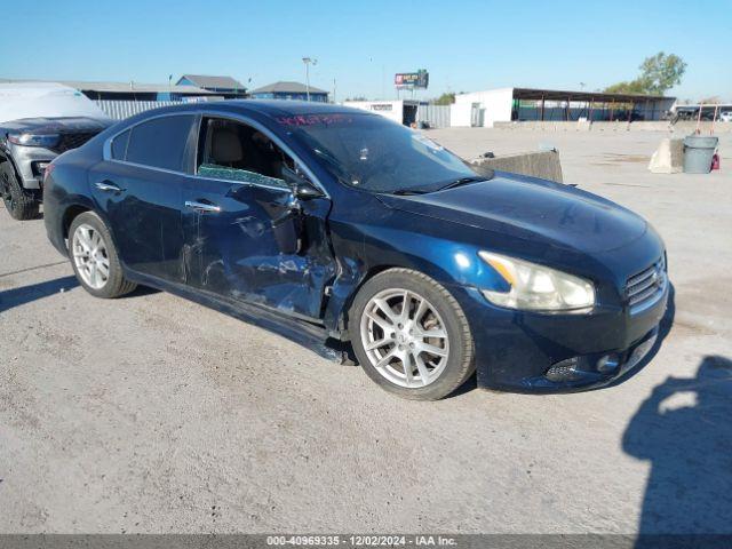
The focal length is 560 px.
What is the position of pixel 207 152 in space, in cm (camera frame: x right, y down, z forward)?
(-111, -85, 392)

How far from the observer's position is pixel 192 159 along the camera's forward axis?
12.9ft

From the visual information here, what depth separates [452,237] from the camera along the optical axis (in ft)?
9.51

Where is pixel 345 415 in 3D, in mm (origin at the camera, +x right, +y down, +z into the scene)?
(-109, 772, 3053)

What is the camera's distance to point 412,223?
3.03 meters

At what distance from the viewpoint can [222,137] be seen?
3906mm

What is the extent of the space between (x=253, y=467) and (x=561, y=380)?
158 cm

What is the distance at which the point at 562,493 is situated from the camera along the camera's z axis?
243cm

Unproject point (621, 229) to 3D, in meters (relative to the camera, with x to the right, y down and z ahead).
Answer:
(1.53, -0.27, 3.34)

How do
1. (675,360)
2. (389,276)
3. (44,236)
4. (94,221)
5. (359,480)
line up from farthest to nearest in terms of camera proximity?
(44,236) → (94,221) → (675,360) → (389,276) → (359,480)

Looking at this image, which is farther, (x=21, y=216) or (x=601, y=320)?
(x=21, y=216)

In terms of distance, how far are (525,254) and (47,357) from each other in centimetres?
318

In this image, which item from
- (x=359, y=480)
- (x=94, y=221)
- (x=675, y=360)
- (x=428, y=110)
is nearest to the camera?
(x=359, y=480)

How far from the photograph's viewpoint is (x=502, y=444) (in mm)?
2789

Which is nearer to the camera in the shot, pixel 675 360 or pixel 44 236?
pixel 675 360

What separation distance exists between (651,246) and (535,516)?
180cm

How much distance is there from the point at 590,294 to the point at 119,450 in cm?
245

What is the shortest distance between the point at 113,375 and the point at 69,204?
6.45 feet

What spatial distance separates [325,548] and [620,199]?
969cm

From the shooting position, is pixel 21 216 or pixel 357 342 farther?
pixel 21 216

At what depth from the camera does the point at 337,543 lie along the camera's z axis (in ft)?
7.14

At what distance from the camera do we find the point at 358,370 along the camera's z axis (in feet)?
11.8

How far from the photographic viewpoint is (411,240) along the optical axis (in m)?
2.97
